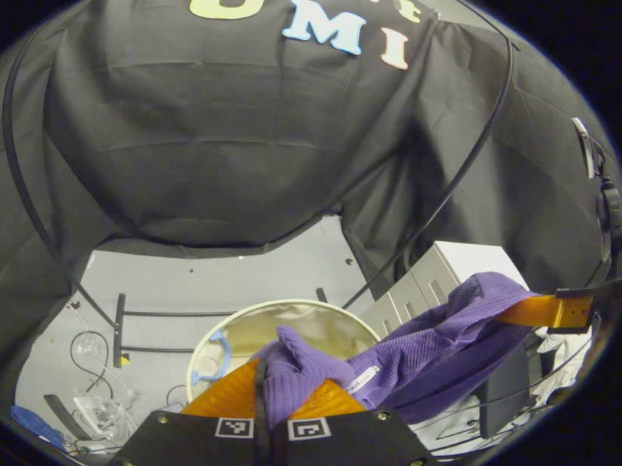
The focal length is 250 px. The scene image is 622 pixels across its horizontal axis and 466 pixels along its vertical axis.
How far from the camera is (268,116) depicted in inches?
31.12

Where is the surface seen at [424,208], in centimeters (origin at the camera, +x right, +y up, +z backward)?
(55.2, 13.3, -106.0)

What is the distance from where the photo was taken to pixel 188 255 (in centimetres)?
88.0

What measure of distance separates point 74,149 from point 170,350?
86.5 centimetres

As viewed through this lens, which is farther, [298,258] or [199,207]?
[298,258]

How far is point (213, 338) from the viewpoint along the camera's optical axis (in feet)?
1.066

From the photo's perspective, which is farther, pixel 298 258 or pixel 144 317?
pixel 298 258

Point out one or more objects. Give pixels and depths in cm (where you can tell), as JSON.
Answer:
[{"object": "purple knit sweater", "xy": [432, 341]}, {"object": "laundry hamper", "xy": [235, 319], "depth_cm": 37.4}]

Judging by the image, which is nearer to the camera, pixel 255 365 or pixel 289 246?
pixel 255 365

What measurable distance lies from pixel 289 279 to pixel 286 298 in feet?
0.338

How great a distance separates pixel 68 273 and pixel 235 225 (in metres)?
0.701

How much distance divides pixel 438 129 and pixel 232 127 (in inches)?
36.54

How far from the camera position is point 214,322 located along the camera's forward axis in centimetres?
71.8

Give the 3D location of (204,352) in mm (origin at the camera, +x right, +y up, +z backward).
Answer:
(-159, -214, -305)

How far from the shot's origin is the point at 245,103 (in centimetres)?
72.4

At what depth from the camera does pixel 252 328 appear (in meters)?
0.425

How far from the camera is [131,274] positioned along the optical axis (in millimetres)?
705

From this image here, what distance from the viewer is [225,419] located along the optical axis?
2.39 inches
